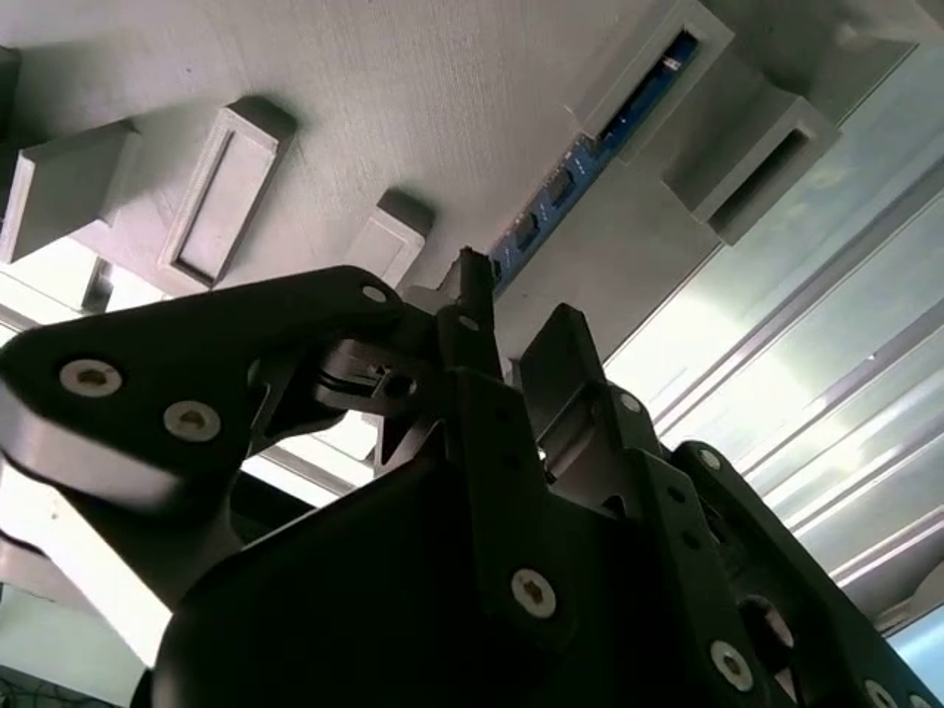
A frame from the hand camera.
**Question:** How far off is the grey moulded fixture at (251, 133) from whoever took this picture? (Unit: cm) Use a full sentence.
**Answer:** The camera sees the grey moulded fixture at (251, 133) at a depth of 15.6 centimetres.

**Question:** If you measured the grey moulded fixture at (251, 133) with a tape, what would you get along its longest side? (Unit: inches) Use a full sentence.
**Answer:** The longest measurement of the grey moulded fixture at (251, 133) is around 2.3 inches.

